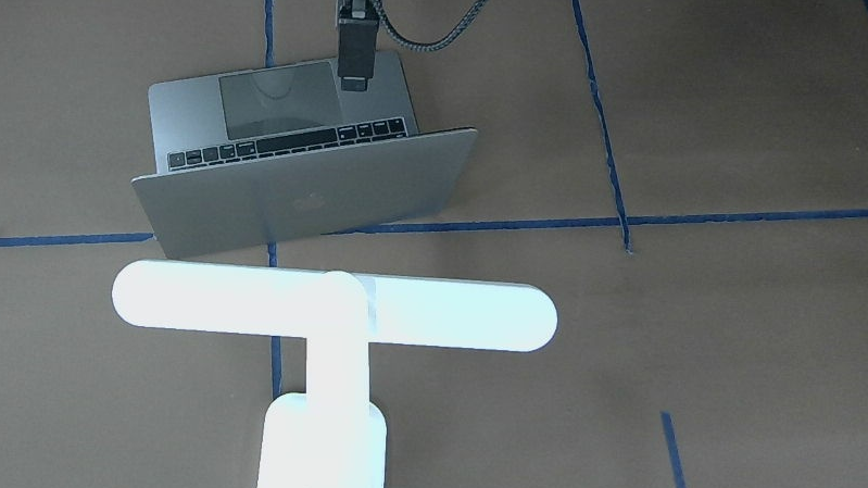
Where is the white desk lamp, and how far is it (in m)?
(322, 448), 0.423 m
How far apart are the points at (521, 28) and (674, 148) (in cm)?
23.4
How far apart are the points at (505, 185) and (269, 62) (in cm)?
31.9
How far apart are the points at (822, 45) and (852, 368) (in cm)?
41.4
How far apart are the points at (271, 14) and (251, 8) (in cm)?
2.7
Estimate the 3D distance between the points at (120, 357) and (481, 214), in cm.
42.2
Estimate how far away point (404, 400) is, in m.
0.769
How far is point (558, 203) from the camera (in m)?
0.866
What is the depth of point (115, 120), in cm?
88.4
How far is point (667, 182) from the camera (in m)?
0.882
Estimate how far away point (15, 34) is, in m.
0.924
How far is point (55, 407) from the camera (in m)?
0.752
